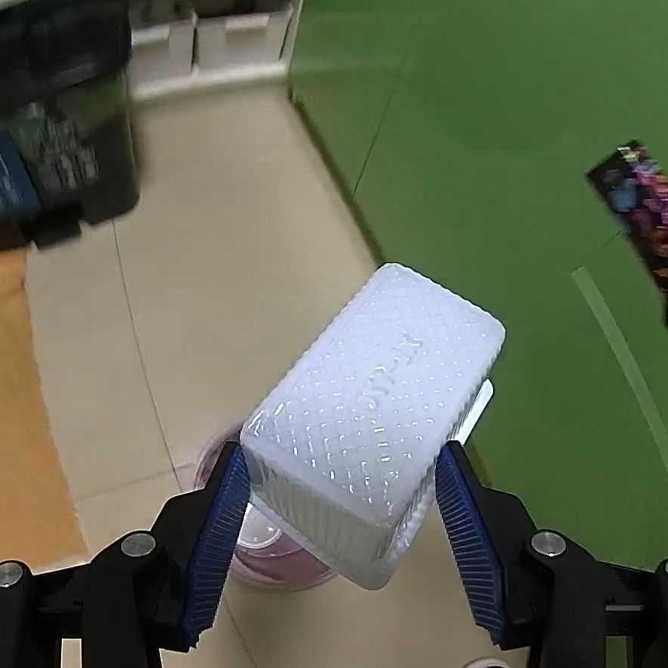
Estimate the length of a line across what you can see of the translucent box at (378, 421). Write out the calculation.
True size: about 4.2 cm
Edges: (289, 370), (437, 456)
Apparent size = sqrt((437 - 289)^2 + (456 - 370)^2) = 171 px
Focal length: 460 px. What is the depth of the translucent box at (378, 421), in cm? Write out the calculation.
Depth = focal length * true size / apparent size = 460 * 4.2 / 171 = 11.3 cm
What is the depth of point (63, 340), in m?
0.71
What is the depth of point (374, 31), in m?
0.61
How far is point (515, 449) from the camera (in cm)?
62.5
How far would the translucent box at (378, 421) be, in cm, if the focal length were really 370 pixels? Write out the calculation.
Depth = focal length * true size / apparent size = 370 * 4.2 / 171 = 9.1 cm
